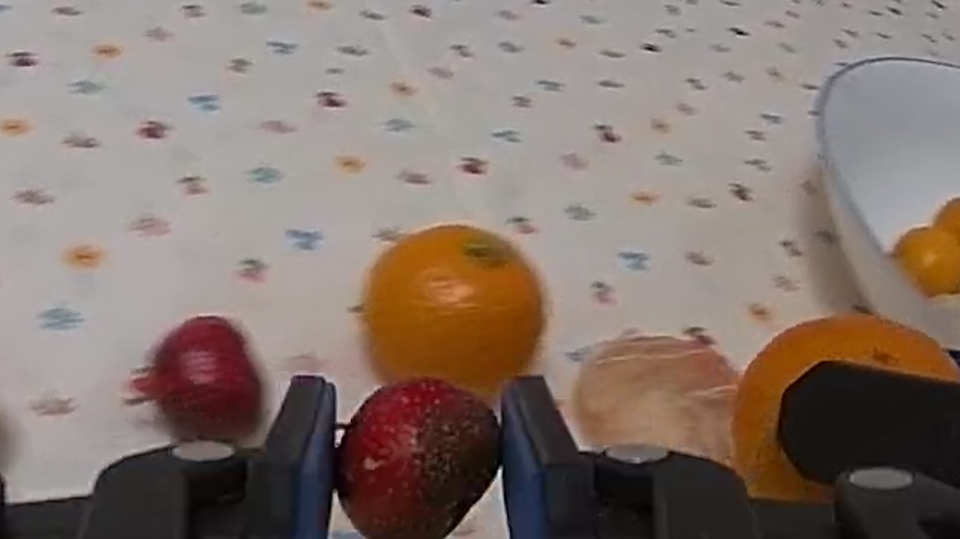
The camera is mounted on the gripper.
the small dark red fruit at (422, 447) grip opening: 1.9 centimeters
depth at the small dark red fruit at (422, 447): 13.2 centimeters
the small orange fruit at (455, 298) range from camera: 22.6 centimeters
